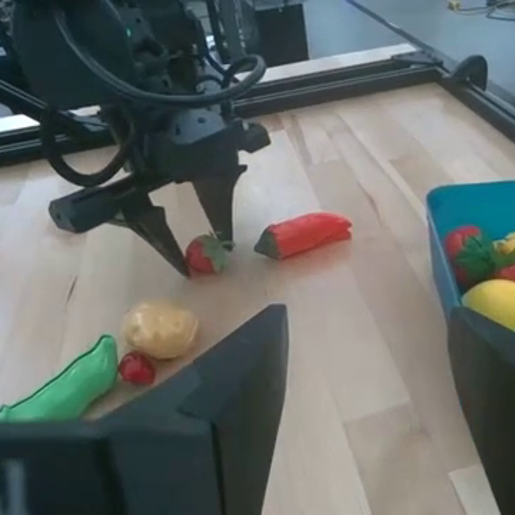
Grasp planning: width of the strawberry at (205, 252)? No need to be exact. Reply in plain English.
Side to side, the width of the strawberry at (205, 252) is about 3 cm.
Which has more distance from the camera: the strawberry at (205, 252) or the lemon at (499, 299)? Reply in plain English.
Of the lemon at (499, 299) and the strawberry at (205, 252), the one sitting further away is the strawberry.
Tell me how far it is between the strawberry at (205, 252) and the lemon at (499, 299). No need to be exact. Reply in plain English.
The distance of the strawberry at (205, 252) from the lemon at (499, 299) is about 24 cm.
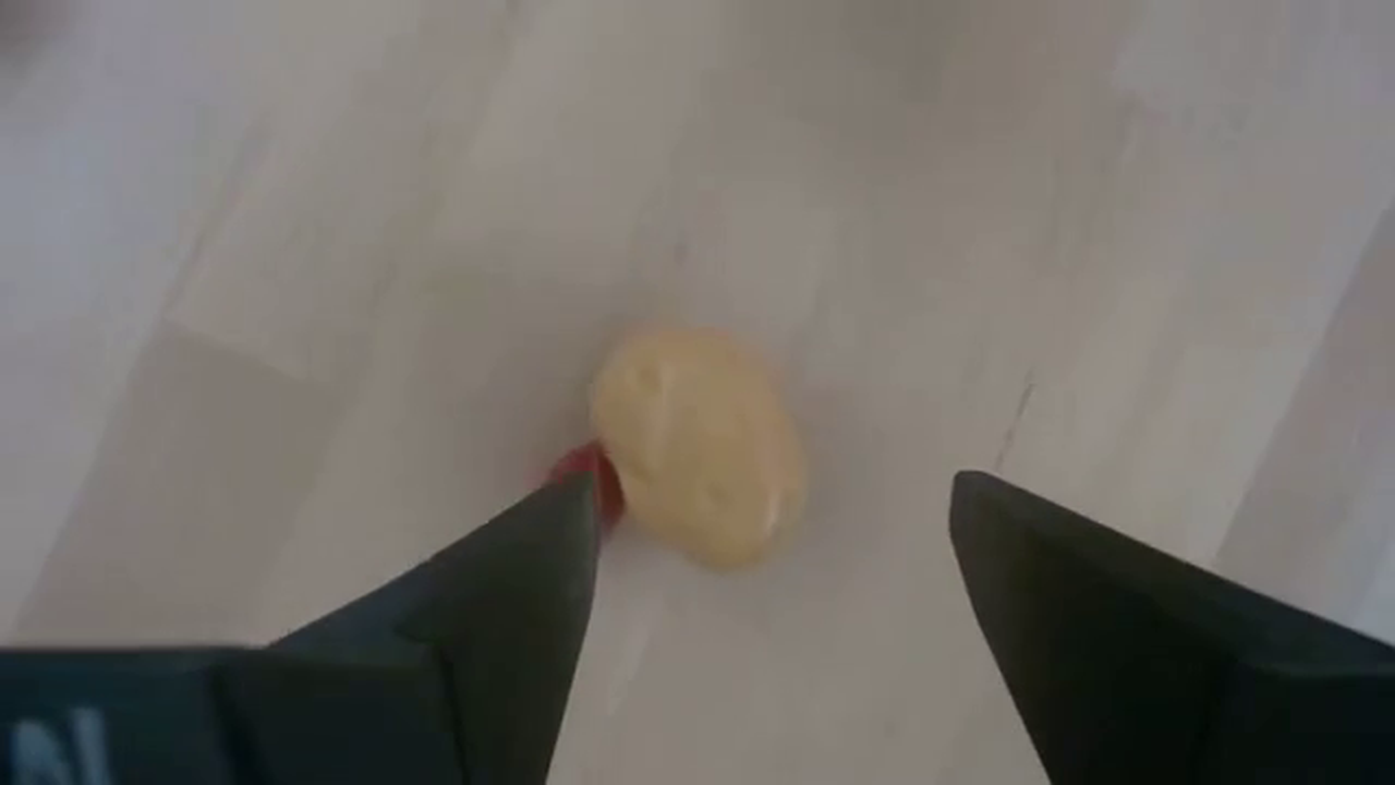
Grasp planning: width of the tan potato? No need to be exact. Reply in plain English.
Side to side, the width of the tan potato is about 4 cm.
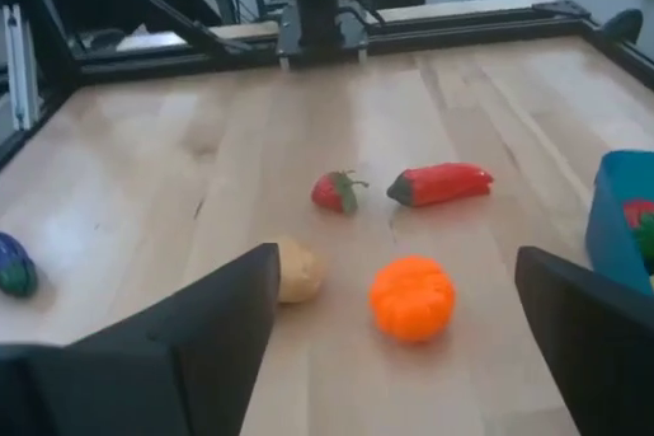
Grasp planning: width of the orange pumpkin? No need to be exact. Reply in plain English.
Side to side, the width of the orange pumpkin is about 5 cm.
